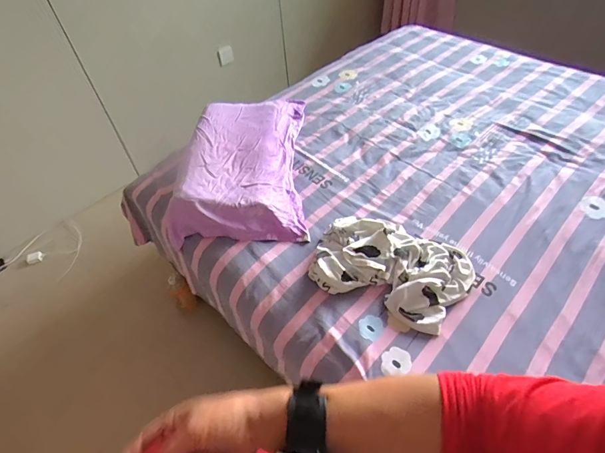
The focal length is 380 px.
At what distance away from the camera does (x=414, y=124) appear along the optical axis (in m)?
1.394

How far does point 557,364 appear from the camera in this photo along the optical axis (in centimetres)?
84.4

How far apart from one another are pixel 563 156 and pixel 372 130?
62.5 centimetres

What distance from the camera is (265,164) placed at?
1.212m

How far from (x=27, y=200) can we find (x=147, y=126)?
0.672m

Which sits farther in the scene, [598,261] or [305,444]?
[598,261]

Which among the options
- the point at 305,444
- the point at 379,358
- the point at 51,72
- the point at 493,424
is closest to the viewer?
the point at 493,424

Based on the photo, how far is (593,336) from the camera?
0.874 meters

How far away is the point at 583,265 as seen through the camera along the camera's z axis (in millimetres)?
1027

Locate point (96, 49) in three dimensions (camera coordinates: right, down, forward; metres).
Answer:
(-0.968, -0.832, 1.786)

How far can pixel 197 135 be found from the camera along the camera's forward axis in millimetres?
1283

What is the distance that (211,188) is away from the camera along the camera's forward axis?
1.132 meters

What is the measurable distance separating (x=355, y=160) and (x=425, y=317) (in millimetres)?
604

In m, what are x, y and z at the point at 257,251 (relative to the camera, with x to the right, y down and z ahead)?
(-0.130, 0.072, 1.088)

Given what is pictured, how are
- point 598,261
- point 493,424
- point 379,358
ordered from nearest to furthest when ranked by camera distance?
point 493,424
point 379,358
point 598,261

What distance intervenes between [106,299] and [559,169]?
2017mm

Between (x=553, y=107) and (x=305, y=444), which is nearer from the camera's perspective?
(x=305, y=444)

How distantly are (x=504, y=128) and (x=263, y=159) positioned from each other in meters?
0.861

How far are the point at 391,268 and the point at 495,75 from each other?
1064 millimetres

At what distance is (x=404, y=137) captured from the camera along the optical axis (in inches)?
53.78

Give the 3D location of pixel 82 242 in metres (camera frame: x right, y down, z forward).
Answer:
(-1.079, 0.077, 1.863)

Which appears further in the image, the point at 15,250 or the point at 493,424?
the point at 15,250

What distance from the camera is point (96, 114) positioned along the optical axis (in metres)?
1.715
